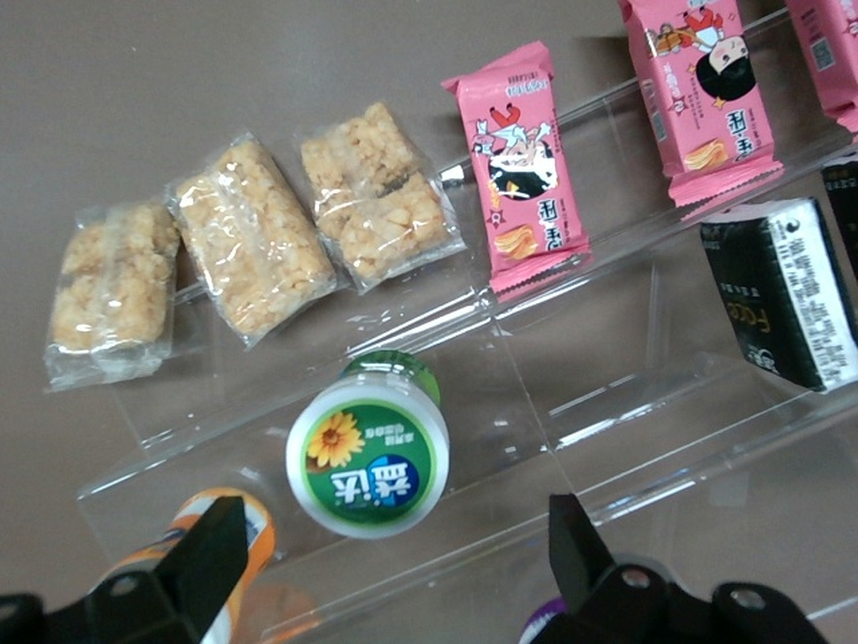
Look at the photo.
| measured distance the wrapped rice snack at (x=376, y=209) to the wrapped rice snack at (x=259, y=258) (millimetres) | 73 |
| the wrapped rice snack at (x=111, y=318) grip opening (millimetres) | 64 |
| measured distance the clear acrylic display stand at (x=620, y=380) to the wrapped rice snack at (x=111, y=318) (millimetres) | 309 |
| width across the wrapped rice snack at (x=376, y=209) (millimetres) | 68 |
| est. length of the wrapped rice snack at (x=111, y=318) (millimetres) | 109 |
